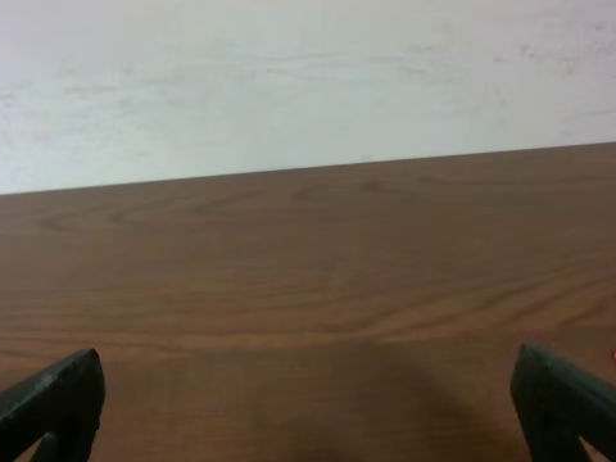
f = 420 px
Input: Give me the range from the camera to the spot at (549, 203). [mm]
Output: 473 millimeters
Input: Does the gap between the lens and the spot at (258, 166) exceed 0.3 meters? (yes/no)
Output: Yes
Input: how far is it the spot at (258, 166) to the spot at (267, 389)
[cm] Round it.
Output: 38 centimeters
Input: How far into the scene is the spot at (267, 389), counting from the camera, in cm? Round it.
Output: 29 centimeters
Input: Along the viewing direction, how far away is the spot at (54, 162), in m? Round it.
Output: 0.60 meters
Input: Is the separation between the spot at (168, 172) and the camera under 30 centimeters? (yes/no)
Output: No
